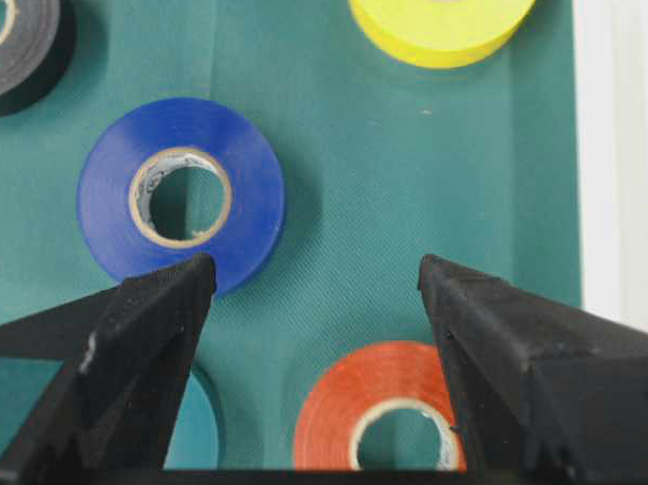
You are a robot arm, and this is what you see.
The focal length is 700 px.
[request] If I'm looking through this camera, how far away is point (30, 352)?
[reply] Approx. 3.6 inches.
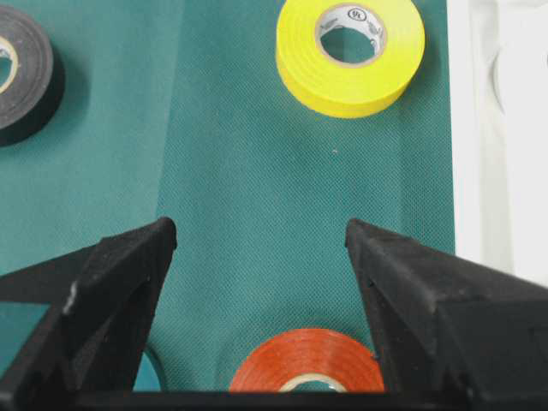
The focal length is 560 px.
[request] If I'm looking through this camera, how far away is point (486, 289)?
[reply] Approx. 3.7 inches.
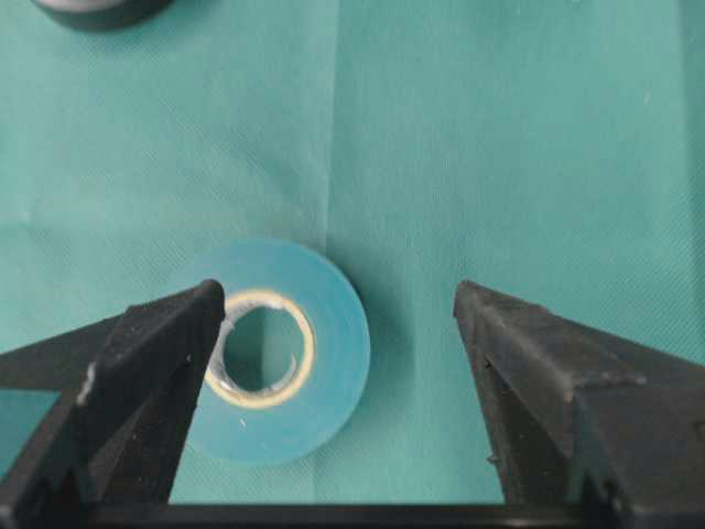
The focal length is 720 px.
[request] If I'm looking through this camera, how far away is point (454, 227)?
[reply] Approx. 9.6 inches.
